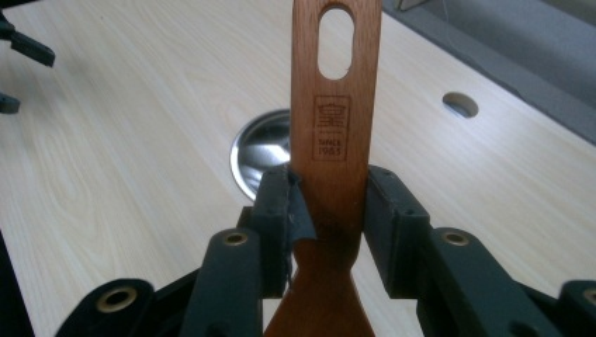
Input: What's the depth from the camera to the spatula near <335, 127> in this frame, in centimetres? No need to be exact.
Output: 9
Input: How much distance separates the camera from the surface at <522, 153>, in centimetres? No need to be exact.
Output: 38
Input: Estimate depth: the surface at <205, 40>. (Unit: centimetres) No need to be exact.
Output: 46
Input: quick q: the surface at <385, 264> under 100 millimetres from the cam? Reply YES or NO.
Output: YES
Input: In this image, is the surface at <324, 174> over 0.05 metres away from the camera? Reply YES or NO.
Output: YES
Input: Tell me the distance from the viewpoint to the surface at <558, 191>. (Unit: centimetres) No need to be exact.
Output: 35
